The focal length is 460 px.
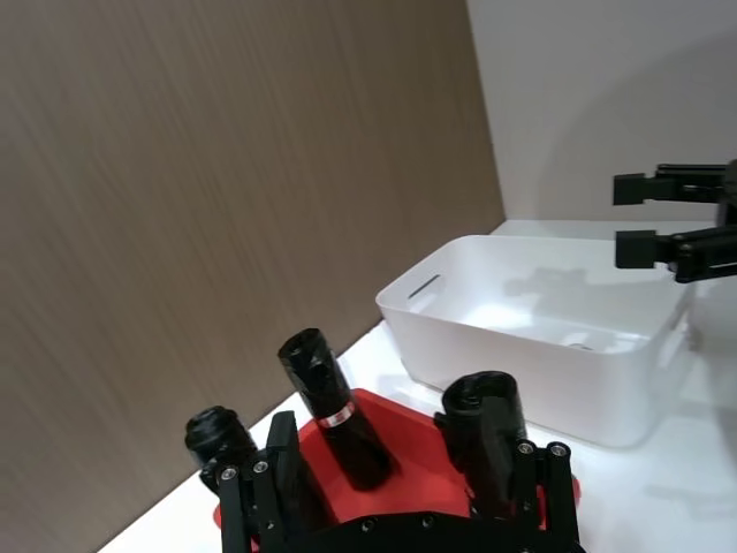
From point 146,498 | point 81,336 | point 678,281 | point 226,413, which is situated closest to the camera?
point 678,281

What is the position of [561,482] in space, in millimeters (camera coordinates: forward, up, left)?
(145, -68, -61)

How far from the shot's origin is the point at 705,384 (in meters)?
0.441

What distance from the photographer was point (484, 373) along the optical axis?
286 mm

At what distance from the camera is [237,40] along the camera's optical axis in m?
0.517

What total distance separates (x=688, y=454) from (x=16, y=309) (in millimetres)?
595

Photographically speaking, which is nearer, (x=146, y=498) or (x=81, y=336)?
(x=81, y=336)

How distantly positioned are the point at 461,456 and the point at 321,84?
503 mm

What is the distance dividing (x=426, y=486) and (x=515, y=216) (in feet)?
2.122

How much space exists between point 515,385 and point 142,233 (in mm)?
391

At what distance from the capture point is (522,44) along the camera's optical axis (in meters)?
0.755

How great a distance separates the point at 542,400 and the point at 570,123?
533 millimetres

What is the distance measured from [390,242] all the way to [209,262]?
0.988 feet

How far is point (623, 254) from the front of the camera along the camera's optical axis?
222 mm

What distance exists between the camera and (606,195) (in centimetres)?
78.1

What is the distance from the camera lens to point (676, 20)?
605 mm

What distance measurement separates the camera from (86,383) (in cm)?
44.0

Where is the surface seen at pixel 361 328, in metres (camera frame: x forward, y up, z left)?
(0.694, -0.088, 0.015)

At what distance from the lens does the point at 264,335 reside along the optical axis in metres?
0.577

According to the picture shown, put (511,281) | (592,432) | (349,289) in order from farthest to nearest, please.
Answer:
(349,289) → (511,281) → (592,432)

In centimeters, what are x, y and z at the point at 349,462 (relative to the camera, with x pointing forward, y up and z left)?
(40.7, -17.2, 1.9)

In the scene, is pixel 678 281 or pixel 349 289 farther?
pixel 349 289
